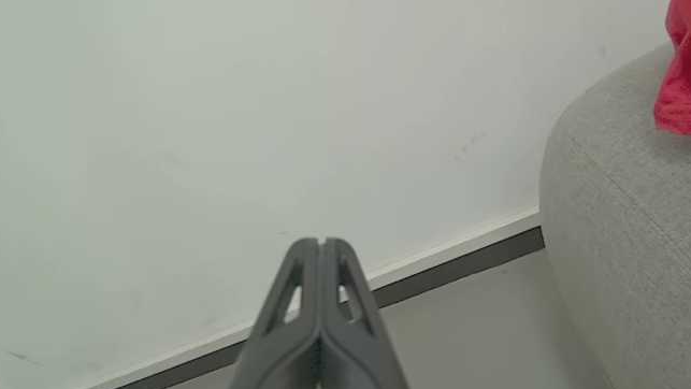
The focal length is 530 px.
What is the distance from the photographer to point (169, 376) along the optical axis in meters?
0.898

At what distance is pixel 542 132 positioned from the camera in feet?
2.300

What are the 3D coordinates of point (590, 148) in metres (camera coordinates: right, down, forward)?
(0.176, -0.033, 0.387)

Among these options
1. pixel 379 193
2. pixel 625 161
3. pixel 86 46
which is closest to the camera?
pixel 625 161

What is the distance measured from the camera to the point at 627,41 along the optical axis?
646mm

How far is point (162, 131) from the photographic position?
0.687 m

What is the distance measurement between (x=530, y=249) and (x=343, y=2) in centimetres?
44.2

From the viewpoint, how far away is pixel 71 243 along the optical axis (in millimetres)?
768

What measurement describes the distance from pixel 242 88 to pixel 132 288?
0.380 m

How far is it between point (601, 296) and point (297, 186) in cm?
45.2

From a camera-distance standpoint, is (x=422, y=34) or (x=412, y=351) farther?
(x=412, y=351)

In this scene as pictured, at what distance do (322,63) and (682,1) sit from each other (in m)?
0.428

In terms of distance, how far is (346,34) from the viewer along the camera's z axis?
63.5 centimetres

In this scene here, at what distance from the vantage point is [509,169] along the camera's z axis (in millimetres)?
727

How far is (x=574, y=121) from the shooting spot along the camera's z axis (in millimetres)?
424

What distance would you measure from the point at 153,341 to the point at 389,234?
443mm

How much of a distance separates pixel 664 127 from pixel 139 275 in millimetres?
724

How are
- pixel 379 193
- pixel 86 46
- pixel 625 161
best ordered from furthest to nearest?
pixel 379 193
pixel 86 46
pixel 625 161

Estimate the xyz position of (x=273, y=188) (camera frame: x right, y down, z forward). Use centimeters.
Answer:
(-10.3, -0.8, 73.2)

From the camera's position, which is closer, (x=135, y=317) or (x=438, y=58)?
(x=438, y=58)

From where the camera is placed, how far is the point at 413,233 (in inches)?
30.47

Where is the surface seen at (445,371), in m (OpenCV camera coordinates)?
(0.130, 0.234, 0.689)

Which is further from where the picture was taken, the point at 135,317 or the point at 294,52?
the point at 135,317
